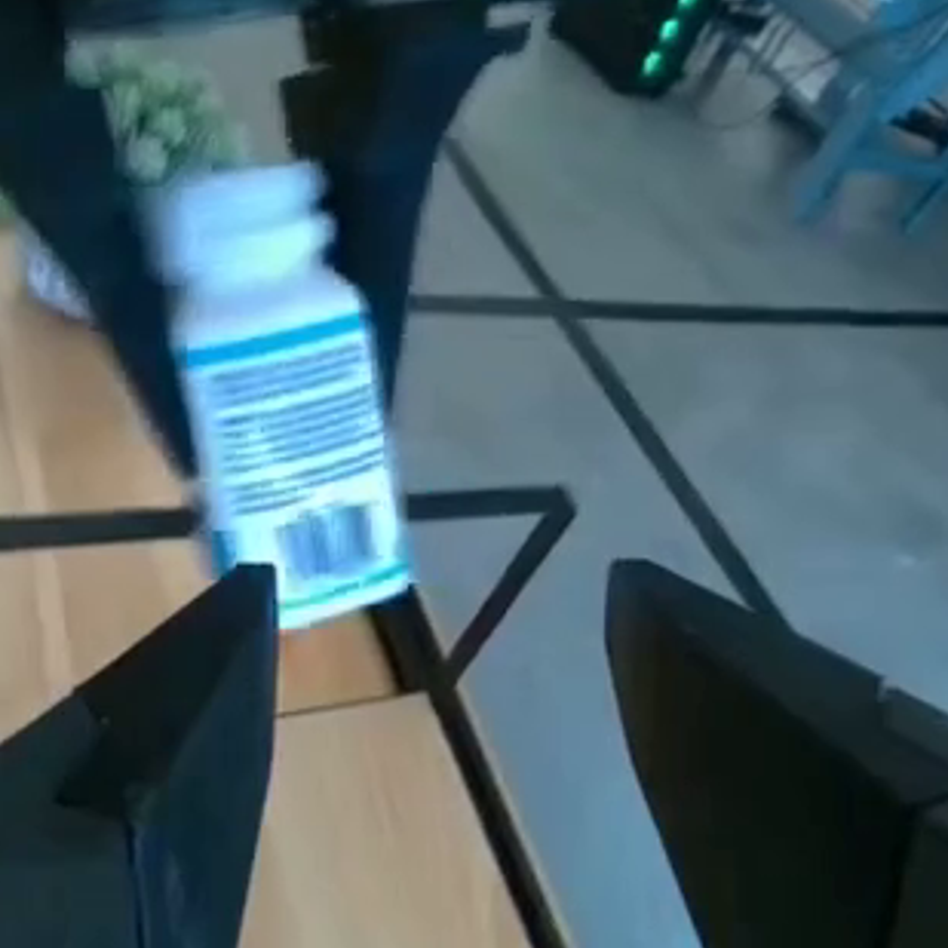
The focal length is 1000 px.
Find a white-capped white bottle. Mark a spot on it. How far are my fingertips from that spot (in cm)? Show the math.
Where the fingertips would meet: at (451, 613), depth ~ 10.9 cm
White-capped white bottle: at (274, 332), depth ~ 17.5 cm
Ahead = object depth - fingertip depth = 17.5 - 10.9 = 6.6 cm
Right of the fingertips ~ -2.5 cm
Down from the fingertips ~ -3.8 cm
Distance = sqrt(ahead**2 + right**2 + down**2) = sqrt(6.6**2 + (-2.5)**2 + (-3.8)**2) = 8.0 cm
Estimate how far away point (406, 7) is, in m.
0.17
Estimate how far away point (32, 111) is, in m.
0.15
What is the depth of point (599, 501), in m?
1.91
